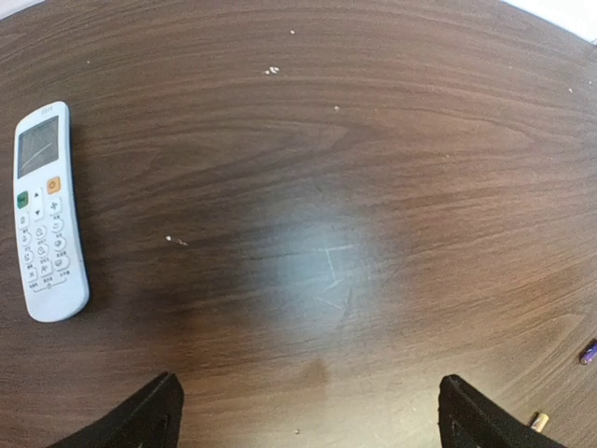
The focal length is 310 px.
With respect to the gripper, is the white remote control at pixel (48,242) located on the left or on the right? left
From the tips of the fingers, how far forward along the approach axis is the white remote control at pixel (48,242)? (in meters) 0.061
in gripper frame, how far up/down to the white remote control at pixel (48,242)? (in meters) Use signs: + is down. -0.025
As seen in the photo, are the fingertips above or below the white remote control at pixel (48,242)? below
